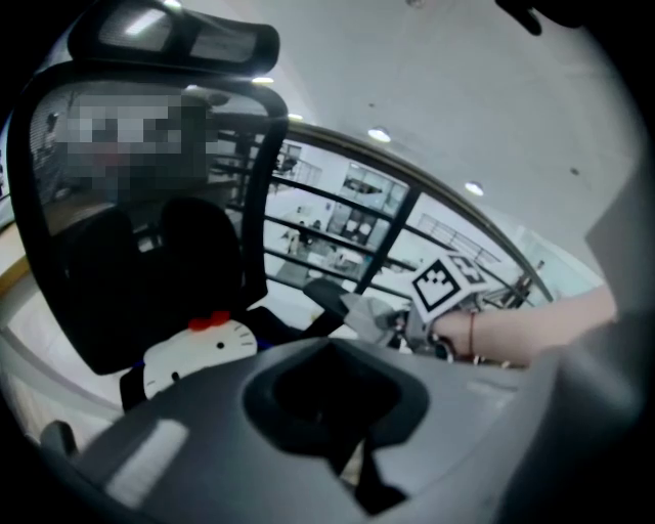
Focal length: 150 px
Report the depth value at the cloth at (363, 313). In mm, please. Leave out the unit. 308
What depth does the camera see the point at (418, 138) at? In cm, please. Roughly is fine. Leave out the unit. 313
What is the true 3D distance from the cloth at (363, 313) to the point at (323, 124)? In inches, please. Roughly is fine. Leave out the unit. 205
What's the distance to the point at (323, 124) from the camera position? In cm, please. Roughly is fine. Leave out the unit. 352
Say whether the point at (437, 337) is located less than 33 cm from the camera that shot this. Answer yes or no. yes
